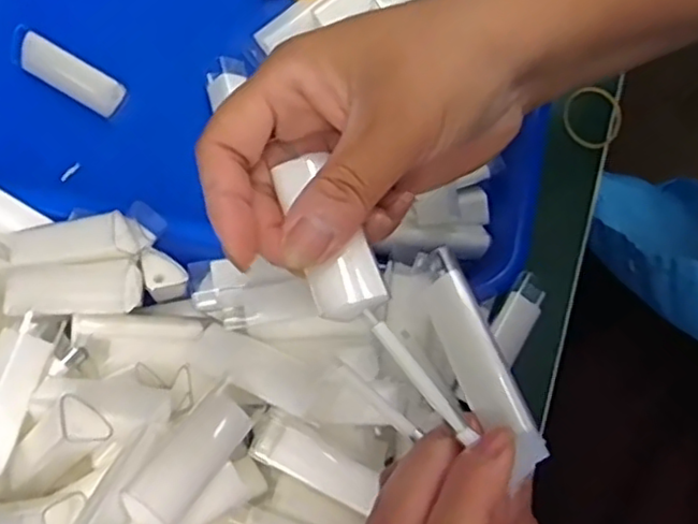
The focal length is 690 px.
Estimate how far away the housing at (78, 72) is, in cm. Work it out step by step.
Edges: (21, 44), (121, 103)
Physical span ≈ 6.2 cm
Span in the image = √((121 − 21)² + (103 − 44)²) = 116 px
Distance from the camera = focal length × physical span ÷ span in the image = 690 × 6.2 ÷ 116 = 36.9 cm
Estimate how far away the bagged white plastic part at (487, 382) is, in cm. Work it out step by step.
Edges: (428, 256), (534, 471)
Physical span ≈ 7.7 cm
Span in the image = √((534 − 428)² + (471 − 256)²) = 240 px
Distance from the camera = focal length × physical span ÷ span in the image = 690 × 7.7 ÷ 240 = 22.1 cm
